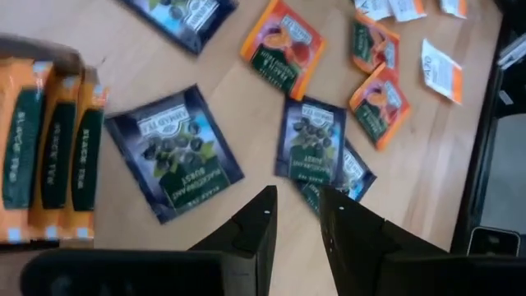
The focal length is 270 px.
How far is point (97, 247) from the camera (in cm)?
15.4
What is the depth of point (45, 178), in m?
0.10
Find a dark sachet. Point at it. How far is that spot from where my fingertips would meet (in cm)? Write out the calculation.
Where the fingertips would meet: pixel (290, 197), depth ≈ 11.0 cm
Dark sachet: pixel (167, 135), depth ≈ 17.5 cm
Ahead = object depth − fingertip depth = 17.5 − 11.0 = 6.5 cm
Right of the fingertips ≈ -7.5 cm
Down from the fingertips ≈ -2.9 cm
Distance = √(ahead² + right² + down²) = √(6.5² + (-7.5)² + (-2.9)²) = 10.3 cm
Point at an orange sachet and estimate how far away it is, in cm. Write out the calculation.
Position in the image: (283, 46)
Edge pixels: (254, 27), (314, 68)
Size in pixels = √((314 − 254)² + (68 − 27)²) = 73 px
True size ≈ 6.5 cm
Depth = focal length × true size ÷ size in pixels = 270 × 6.5 ÷ 73 = 24.0 cm
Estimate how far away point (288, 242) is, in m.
0.21
